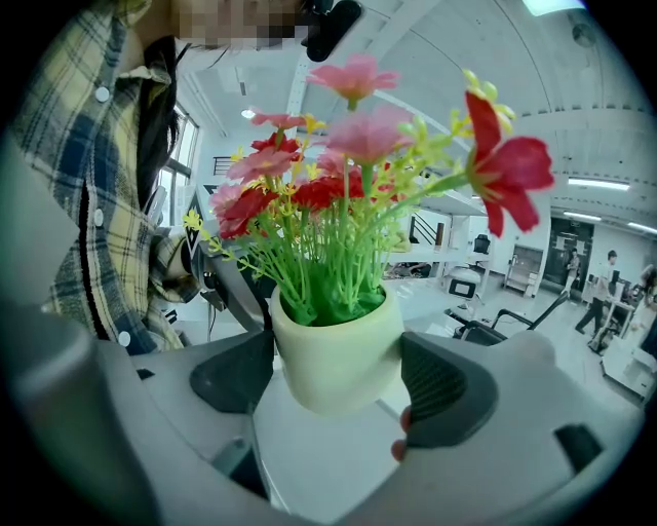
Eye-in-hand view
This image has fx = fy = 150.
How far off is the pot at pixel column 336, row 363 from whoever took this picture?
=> 6.9cm.
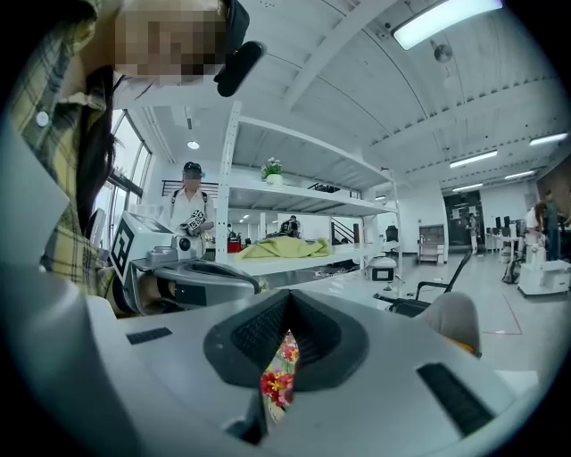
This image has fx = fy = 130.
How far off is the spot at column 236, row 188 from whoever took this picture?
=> 62.1cm.
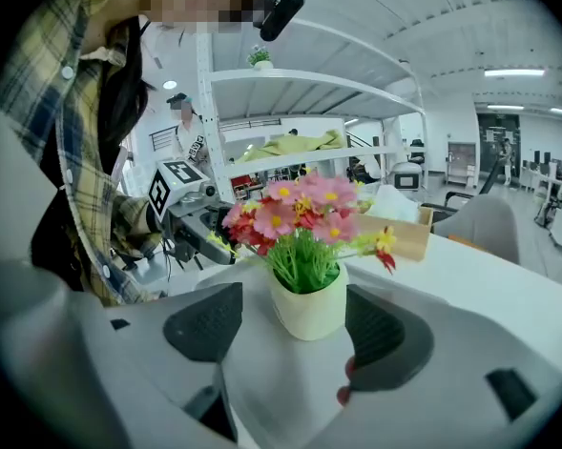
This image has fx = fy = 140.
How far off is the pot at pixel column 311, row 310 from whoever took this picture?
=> 14.4cm.
